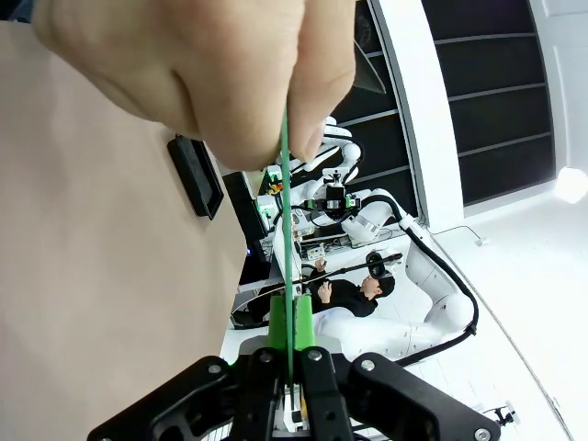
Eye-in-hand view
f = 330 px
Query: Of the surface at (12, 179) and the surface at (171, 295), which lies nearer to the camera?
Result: the surface at (12, 179)
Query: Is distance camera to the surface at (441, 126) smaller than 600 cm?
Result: yes
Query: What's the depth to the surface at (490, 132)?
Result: 440.9 cm
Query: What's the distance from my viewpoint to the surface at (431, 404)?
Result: 8.6 cm
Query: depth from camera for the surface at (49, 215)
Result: 26.7 cm
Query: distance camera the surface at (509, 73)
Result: 405.7 cm
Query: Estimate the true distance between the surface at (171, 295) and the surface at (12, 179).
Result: 30.0 cm
